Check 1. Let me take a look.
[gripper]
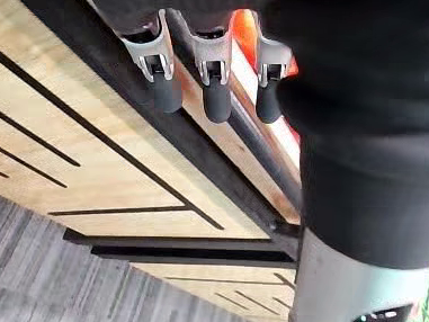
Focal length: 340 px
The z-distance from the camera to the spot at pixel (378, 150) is 2.4 inches.
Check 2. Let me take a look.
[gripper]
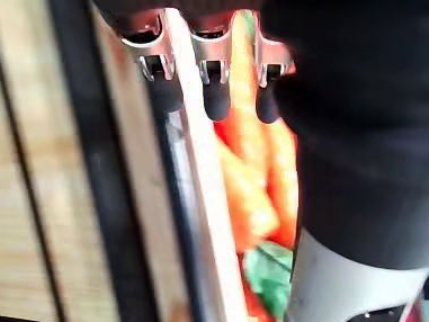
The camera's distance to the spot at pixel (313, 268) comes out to 2.9 inches.
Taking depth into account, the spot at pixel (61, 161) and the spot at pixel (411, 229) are 10.2 inches apart.
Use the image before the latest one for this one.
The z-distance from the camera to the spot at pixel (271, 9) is 2.8 inches.
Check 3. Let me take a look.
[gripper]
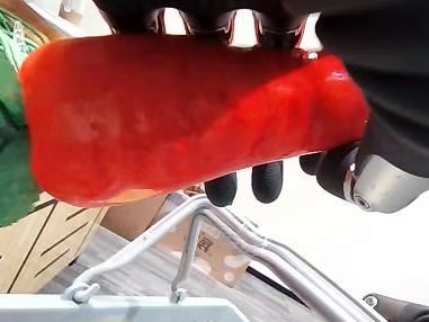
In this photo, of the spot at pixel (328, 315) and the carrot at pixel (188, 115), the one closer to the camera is the carrot at pixel (188, 115).
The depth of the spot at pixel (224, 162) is 4.2 inches.
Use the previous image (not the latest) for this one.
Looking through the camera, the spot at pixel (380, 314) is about 2.8 inches away.
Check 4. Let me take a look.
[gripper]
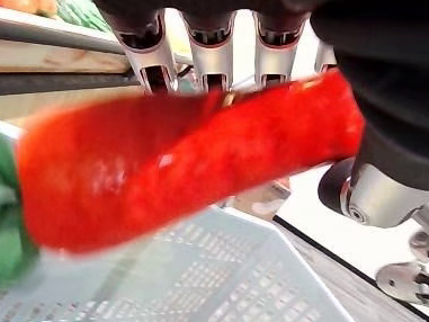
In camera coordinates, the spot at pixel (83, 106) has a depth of 6.0 inches.
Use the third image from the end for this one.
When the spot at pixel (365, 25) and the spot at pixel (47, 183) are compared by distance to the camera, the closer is the spot at pixel (365, 25).
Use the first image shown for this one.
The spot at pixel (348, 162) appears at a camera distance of 2.6 inches.
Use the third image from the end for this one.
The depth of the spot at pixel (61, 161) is 10.7 inches.
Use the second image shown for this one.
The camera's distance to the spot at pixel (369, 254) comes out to 2.5 inches.
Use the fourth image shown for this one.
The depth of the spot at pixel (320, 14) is 2.5 inches.
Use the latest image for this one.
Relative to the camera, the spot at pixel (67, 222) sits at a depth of 5.8 inches.
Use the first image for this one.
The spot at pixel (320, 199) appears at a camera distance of 3.1 inches.
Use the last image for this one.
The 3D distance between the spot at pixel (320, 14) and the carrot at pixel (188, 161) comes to 3.7 inches.
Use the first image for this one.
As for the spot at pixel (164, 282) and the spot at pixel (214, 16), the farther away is the spot at pixel (164, 282).
